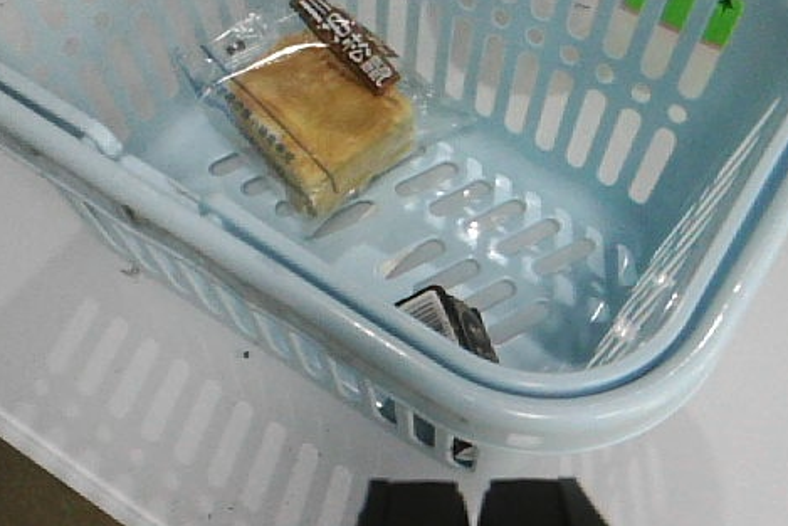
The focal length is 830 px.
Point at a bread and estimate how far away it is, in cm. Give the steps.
Location: (323, 130)
Edge pixels: (274, 50), (370, 177)
Size in pixels = sqrt((370 - 274)^2 + (177 - 50)^2) = 159 px
True size: about 7.8 cm
Depth = focal length * true size / size in pixels = 830 * 7.8 / 159 = 40.7 cm
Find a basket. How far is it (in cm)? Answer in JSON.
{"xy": [659, 86], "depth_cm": 37.0}
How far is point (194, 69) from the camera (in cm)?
44.4
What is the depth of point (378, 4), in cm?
43.2
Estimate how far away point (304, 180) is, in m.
0.400
